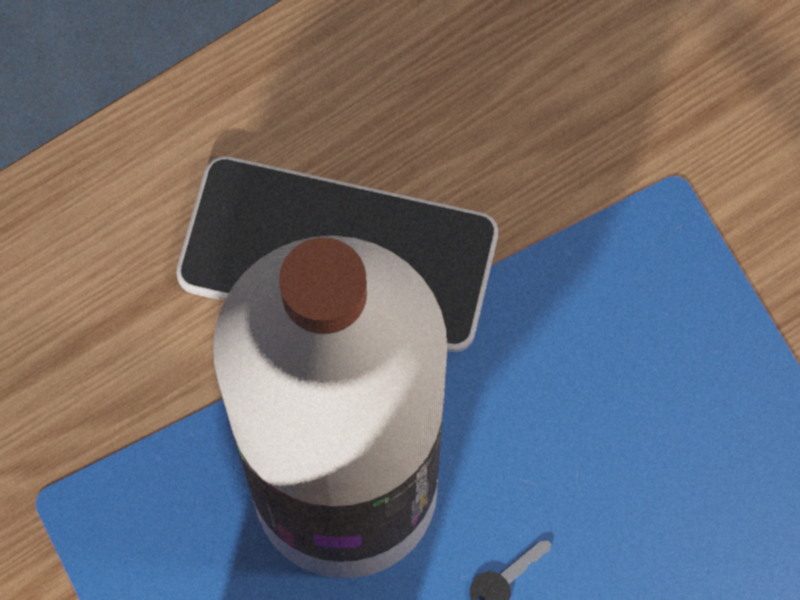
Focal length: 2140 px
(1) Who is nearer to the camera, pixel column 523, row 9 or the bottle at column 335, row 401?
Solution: Pretty sure it's the bottle at column 335, row 401.
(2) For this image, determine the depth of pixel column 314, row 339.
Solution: It's about 74.8 centimeters away.
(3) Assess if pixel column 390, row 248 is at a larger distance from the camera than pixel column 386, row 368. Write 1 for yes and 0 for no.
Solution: 1
